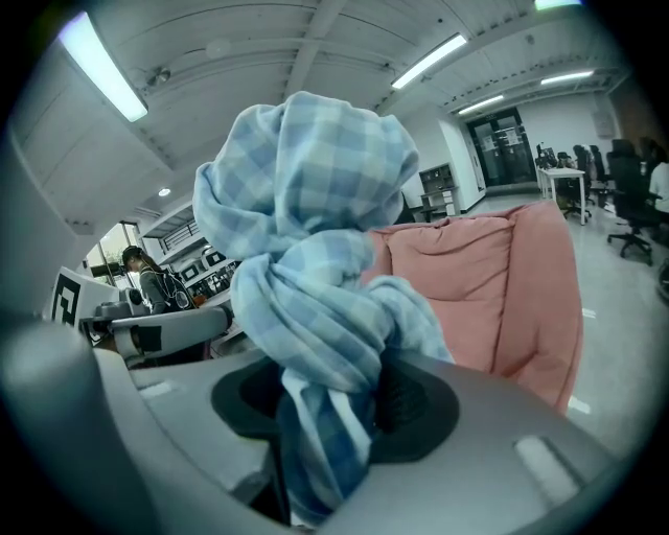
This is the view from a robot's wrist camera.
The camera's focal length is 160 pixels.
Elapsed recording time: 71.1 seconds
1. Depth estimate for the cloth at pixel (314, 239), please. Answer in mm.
The camera is 84 millimeters from the cloth at pixel (314, 239).
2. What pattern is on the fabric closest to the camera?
Checks
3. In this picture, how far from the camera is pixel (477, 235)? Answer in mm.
That's 317 millimeters.
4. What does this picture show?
A gripper holds a crumpled piece of light blue fabric in an office-like room, with something pink and padded behind it.
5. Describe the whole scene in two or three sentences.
A bunched-up blue and white cloth is held up close to the camera by a grey gripper, with a pink padded item that looks like a chair or cushion just behind it. The room is a bright open workspace with a white ceiling, long strip lights and a shiny pale floor. Black office chairs and a white table stand on the right, and a person in dark clothing is on the left.
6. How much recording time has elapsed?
The elapsed recording time is 71.1 seconds.
